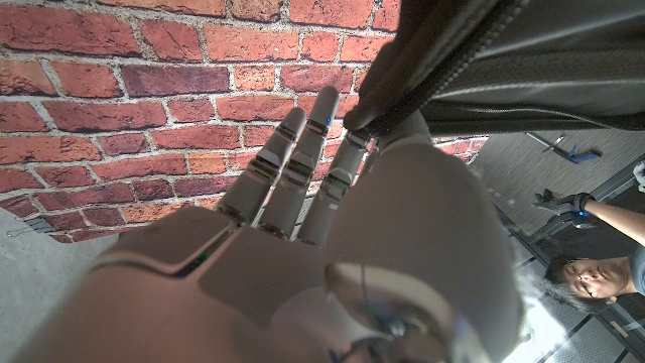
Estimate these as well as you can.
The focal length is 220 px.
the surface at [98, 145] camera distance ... 48.8 cm
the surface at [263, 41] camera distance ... 45.4 cm
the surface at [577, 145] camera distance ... 136.0 cm
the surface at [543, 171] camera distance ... 151.7 cm
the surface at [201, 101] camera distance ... 49.6 cm
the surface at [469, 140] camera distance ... 96.0 cm
